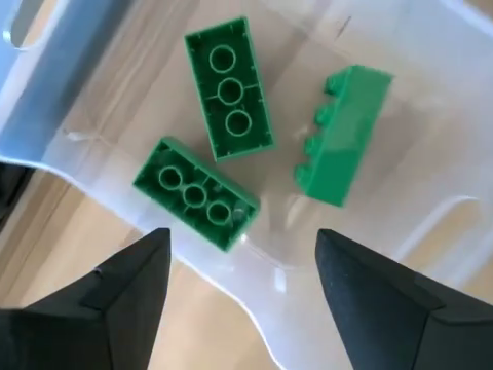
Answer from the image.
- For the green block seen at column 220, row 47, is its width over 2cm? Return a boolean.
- true
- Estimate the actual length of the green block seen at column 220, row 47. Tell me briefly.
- It measures roughly 6.4cm.
